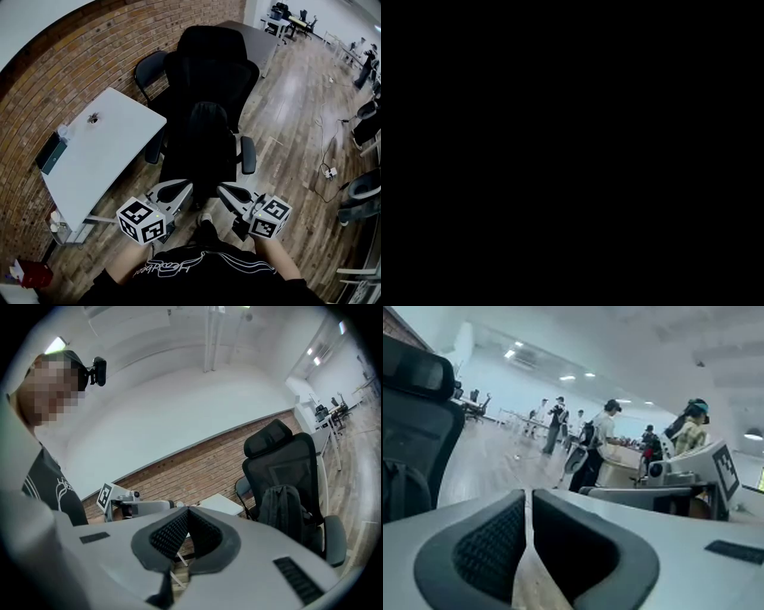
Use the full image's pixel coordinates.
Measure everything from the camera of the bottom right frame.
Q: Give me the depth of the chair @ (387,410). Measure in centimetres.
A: Roughly 42.8 centimetres from the viewpoint.
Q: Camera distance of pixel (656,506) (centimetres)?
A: Close to 18.1 centimetres.
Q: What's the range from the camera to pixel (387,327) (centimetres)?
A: Around 80.8 centimetres.
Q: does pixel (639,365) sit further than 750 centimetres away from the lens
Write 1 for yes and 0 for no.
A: 0
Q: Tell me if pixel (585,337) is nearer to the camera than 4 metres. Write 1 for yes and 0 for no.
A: 1
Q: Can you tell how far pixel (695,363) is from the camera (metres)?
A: It's roughly 3.641 metres from the lens.
